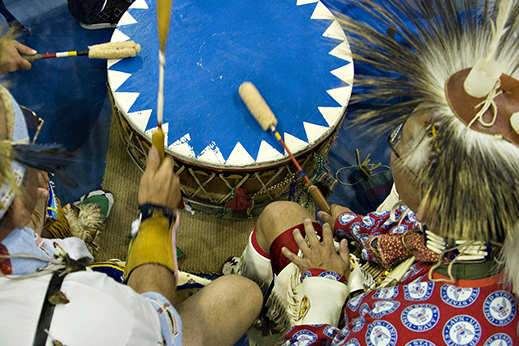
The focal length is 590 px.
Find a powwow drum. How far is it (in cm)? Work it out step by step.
Location: (213, 79)
Edges: (125, 141), (339, 27)
Span in pixels = √((339 − 125)² + (141 − 27)²) = 242 px
Actual span ≈ 60.9 cm
Depth = focal length × actual span ÷ span in pixels = 590 × 60.9 ÷ 242 = 148.5 cm
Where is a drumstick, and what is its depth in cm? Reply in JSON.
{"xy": [163, 23], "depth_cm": 116.0}
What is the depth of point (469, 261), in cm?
98.3
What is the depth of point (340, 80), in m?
1.464
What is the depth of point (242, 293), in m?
1.317
